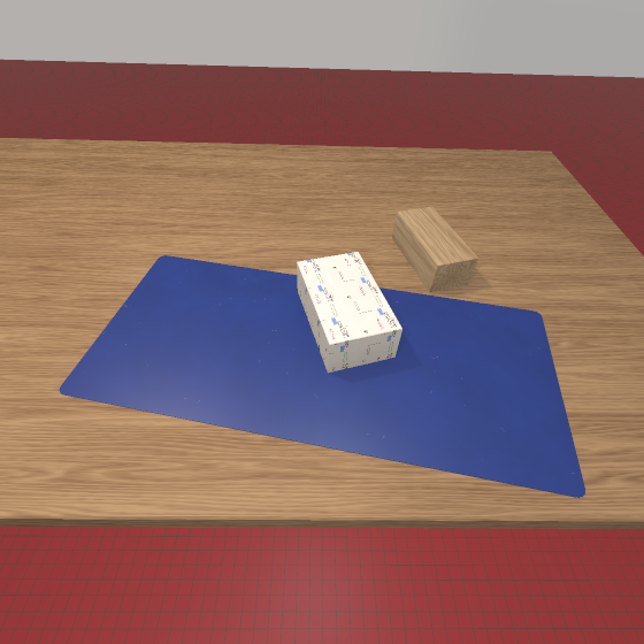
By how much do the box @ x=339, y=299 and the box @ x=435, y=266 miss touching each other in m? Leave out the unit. 0.096
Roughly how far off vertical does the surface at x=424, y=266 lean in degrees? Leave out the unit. 0
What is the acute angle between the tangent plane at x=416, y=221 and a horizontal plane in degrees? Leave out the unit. 0
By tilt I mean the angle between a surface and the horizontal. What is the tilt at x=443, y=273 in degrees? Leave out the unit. 90
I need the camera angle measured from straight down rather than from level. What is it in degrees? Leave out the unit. 42
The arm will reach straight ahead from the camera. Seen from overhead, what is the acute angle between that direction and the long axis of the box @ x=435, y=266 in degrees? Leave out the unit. 18
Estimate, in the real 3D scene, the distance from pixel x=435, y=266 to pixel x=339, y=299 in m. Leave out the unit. 0.155
